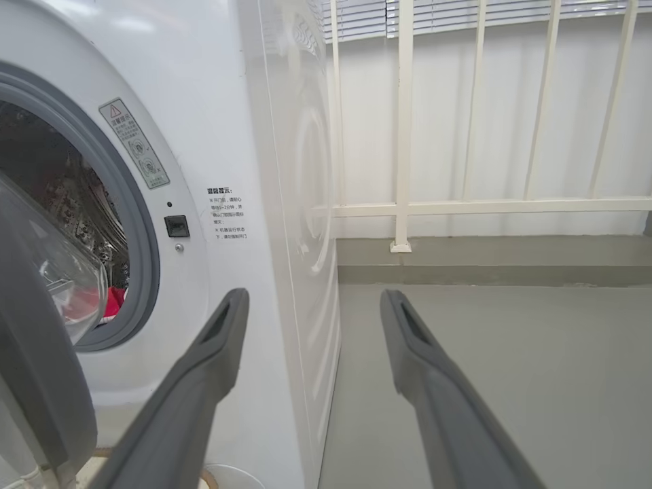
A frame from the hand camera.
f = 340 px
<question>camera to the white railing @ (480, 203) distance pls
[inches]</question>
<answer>Estimated at 49.1 inches.</answer>
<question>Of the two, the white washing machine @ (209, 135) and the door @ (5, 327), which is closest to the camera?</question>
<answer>The nearer one is the door.</answer>
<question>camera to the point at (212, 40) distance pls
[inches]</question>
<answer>It's 9.8 inches away.</answer>
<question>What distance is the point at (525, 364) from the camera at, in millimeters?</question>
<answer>I'd estimate 799 millimeters.</answer>
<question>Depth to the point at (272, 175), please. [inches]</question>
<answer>Approximately 12.1 inches.</answer>
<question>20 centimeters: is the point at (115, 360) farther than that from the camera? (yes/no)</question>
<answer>Yes</answer>
